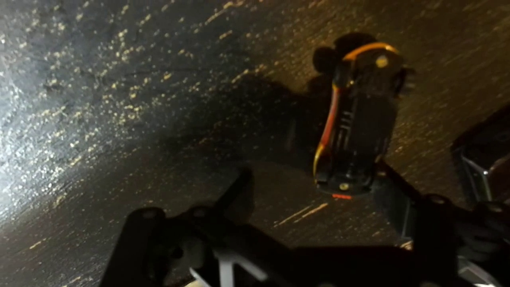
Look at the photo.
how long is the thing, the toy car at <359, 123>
Approx. 72 mm.
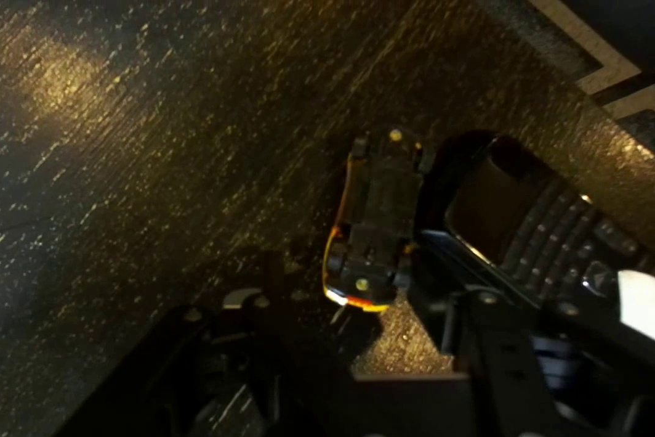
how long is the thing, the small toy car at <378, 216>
Approx. 71 mm.
